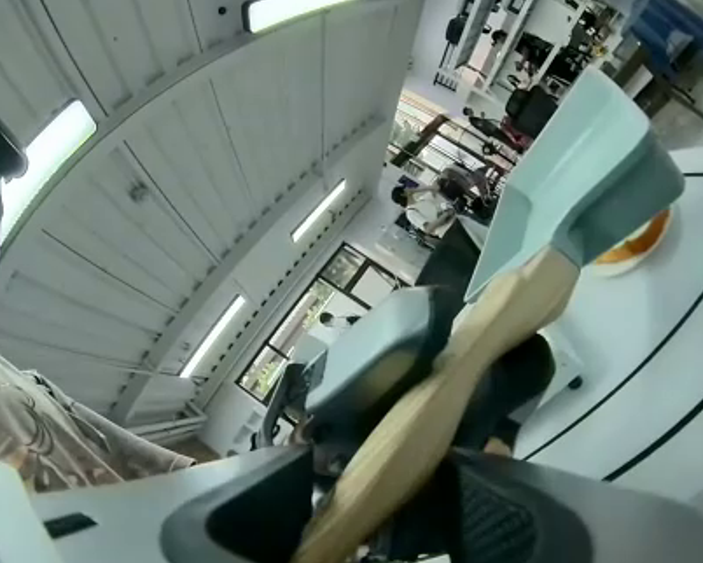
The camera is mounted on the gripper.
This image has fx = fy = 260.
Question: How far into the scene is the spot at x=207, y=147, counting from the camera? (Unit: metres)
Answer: 1.947 metres

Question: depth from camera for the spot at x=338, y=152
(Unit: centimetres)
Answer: 360.8 centimetres

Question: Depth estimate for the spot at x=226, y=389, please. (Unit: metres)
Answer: 3.820 metres

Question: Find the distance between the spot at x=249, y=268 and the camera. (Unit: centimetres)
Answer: 349.9 centimetres

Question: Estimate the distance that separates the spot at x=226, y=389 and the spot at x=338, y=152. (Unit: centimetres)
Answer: 394.1 centimetres

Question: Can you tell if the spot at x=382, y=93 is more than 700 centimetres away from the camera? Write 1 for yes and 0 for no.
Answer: 0

